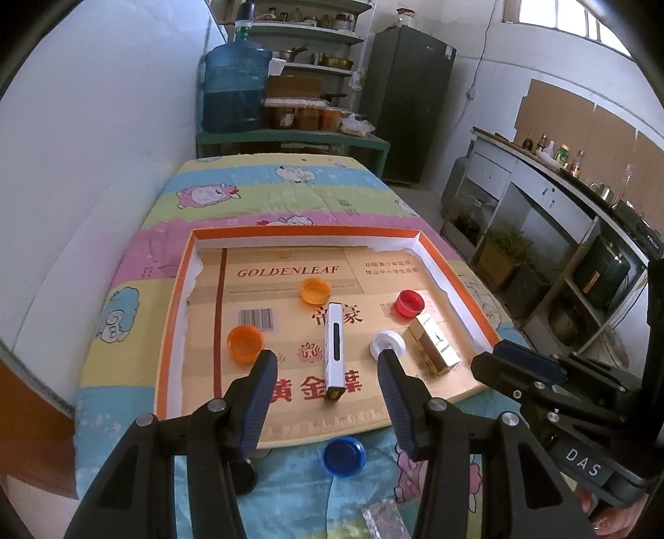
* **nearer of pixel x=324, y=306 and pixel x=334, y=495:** pixel x=334, y=495
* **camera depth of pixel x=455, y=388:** 20.5 cm
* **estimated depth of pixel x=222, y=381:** 17.8 cm
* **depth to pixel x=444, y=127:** 180.0 cm
